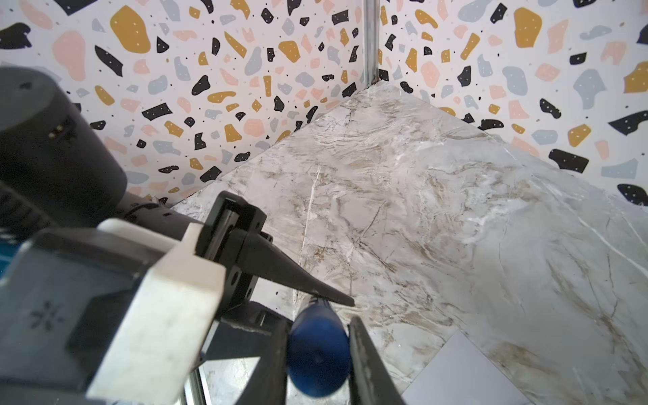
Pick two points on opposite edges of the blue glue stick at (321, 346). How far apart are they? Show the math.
Physical size ≈ 2.2 cm
Endpoints: (287, 346), (349, 346)
Size in the image = 349 − 287 = 62 px
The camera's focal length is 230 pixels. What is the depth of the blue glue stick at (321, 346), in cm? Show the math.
Depth = focal length × physical size / size in the image = 230 × 2.2 / 62 = 8.2 cm
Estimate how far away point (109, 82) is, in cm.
43.8
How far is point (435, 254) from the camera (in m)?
0.39
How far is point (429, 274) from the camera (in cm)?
37.0
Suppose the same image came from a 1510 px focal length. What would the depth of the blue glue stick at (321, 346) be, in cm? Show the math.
Depth = focal length × physical size / size in the image = 1510 × 2.2 / 62 = 53.6 cm
